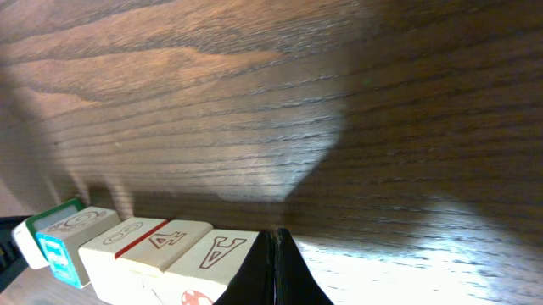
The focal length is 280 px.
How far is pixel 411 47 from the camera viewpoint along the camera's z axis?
6.6 cm

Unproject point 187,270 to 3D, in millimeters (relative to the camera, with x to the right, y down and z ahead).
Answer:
(-27, 40, 93)

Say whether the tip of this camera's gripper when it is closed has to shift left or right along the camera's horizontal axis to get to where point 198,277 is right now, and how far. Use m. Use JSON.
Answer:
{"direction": "left", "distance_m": 0.023}

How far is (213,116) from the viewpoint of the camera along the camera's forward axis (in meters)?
0.10

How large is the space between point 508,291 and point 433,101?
0.179 feet

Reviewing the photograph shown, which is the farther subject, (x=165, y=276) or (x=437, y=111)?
(x=165, y=276)

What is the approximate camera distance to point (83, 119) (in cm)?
14.5

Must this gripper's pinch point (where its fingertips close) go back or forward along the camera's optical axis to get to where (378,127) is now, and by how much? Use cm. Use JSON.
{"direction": "back", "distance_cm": 1.9}

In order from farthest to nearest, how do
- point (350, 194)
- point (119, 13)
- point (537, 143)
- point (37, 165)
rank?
point (37, 165)
point (119, 13)
point (350, 194)
point (537, 143)

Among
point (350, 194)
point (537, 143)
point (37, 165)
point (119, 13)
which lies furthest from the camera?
point (37, 165)

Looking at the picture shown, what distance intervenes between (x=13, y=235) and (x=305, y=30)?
21.5 centimetres

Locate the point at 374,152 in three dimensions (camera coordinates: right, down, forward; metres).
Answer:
(0.030, 0.000, 0.078)

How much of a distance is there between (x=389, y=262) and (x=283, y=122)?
0.182ft

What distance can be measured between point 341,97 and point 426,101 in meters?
0.02

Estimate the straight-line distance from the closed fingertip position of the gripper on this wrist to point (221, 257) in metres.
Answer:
0.02

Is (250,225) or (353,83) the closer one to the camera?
(353,83)

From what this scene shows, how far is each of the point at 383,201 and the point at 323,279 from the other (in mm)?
40

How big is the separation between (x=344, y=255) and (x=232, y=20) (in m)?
0.09

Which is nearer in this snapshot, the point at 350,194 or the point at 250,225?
the point at 350,194

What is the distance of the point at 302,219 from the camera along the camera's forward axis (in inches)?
3.82

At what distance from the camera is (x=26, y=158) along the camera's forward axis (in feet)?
0.65

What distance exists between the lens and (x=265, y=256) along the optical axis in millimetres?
75

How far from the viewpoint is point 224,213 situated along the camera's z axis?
4.53 inches

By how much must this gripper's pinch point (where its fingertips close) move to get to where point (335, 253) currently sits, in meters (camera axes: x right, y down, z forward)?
(0.023, 0.001, 0.000)

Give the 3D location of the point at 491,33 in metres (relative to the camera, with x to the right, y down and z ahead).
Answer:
(0.047, -0.025, 0.058)

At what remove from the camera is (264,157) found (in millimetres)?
96

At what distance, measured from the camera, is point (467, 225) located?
7.2cm
